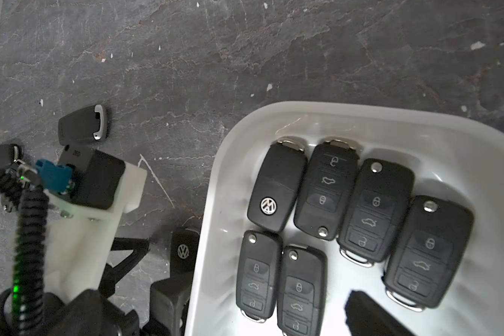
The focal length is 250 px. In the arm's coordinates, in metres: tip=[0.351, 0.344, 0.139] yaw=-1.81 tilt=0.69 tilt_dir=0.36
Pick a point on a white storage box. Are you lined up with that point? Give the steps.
White storage box: pixel (465, 122)
Where the gripper would land if lowered straight down: (290, 237)
Offset right in the image ≈ 0.092 m
Offset up in the image ≈ 0.067 m
Image right, in the arm's axes = (cos(yaw), sin(yaw)) = (cos(-1.81), sin(-1.81)) = (-0.237, -0.972)
Image up, in the arm's axes = (-sin(yaw), cos(yaw)) = (0.972, -0.237)
Move = offset right × image right + offset up × image up = 0.092 × (-0.237, -0.972) + 0.067 × (0.972, -0.237) = (0.043, -0.105) m
Target = tip + move = (0.351, 0.344) + (0.043, -0.105) = (0.394, 0.239) m
Length of the move = √(0.043² + (-0.105)²) = 0.113 m
Lined up (within 0.02 m)? 0.113 ≥ 0.02, so no
